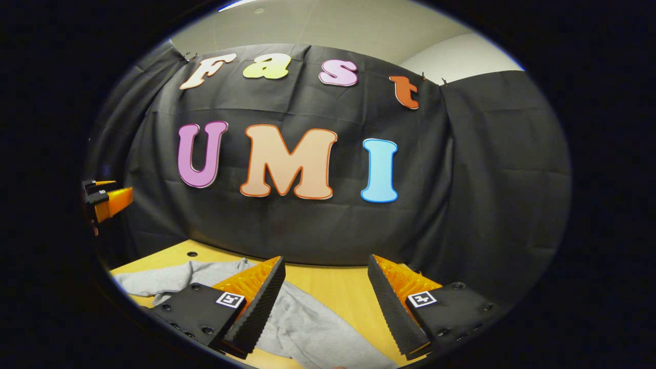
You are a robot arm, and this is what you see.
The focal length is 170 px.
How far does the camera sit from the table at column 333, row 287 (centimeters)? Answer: The table at column 333, row 287 sits about 48.9 cm away.
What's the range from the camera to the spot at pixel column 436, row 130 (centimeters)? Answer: About 73.8 cm from the camera.
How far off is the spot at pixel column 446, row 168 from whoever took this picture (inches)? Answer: The spot at pixel column 446, row 168 sits about 28.6 in away.
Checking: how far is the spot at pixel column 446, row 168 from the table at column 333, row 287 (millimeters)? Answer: Best guess: 854 mm.
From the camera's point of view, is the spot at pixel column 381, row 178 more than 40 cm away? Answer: Yes
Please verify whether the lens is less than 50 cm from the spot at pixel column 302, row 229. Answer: No
